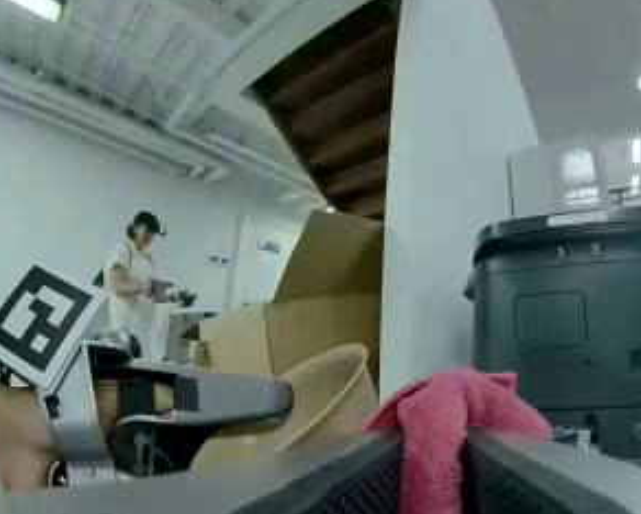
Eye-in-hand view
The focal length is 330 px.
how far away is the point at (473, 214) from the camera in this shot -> Roughly 48.4 in from the viewpoint.
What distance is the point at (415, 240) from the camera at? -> Around 35.5 in.
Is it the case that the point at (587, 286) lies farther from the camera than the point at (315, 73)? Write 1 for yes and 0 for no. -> 0
